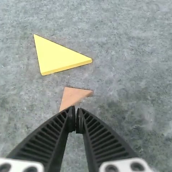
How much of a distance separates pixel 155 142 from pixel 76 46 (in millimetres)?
157

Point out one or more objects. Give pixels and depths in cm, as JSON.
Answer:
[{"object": "tan triangle", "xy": [74, 97], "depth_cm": 19.7}, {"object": "yellow triangle", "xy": [57, 55], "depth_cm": 22.2}]

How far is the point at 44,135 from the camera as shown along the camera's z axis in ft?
0.321

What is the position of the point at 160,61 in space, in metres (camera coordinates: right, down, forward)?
(0.098, -0.033, 0.220)

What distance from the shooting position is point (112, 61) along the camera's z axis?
0.728ft

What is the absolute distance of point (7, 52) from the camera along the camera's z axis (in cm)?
23.4

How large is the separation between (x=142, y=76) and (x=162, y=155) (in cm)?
9.3

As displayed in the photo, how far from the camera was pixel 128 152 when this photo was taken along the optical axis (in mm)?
86

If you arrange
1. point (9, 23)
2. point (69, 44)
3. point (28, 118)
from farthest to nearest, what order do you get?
point (9, 23) → point (69, 44) → point (28, 118)

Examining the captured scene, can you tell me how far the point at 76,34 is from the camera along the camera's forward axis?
24.5 centimetres

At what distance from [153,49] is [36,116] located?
17.9 centimetres

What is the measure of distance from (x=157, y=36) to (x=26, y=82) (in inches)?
7.64

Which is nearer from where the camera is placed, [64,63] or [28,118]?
[28,118]

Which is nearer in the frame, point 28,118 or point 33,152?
point 33,152

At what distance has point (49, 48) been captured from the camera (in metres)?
0.229

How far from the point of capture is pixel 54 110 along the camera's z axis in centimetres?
19.4

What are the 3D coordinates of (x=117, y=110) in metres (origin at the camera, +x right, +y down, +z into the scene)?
(0.038, 0.028, 0.192)

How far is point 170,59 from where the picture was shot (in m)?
0.220
